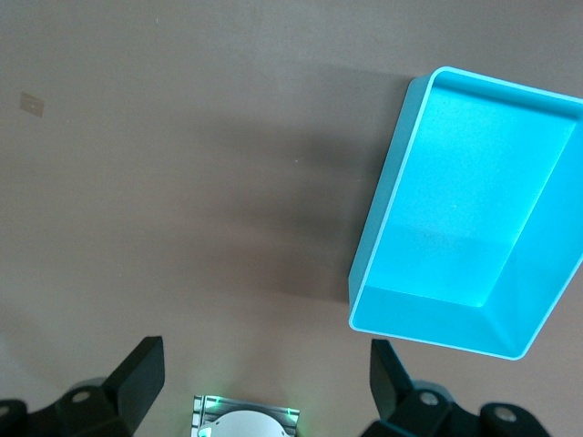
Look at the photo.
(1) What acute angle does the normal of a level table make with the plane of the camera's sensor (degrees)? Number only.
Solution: 68
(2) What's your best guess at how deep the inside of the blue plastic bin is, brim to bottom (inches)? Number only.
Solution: 4
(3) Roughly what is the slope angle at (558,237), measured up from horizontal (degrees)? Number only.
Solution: 88
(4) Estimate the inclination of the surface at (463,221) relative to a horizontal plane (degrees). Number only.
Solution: 0
